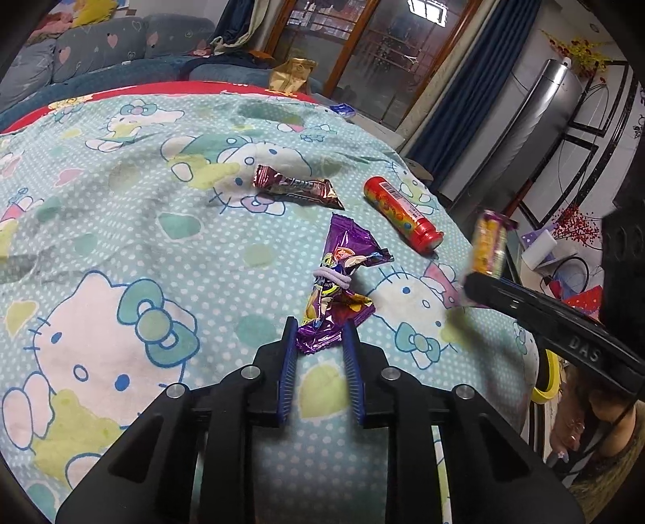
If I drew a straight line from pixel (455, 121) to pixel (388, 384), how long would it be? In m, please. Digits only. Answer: 2.106
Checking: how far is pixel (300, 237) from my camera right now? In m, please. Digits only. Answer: 0.176
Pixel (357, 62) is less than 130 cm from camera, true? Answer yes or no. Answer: no
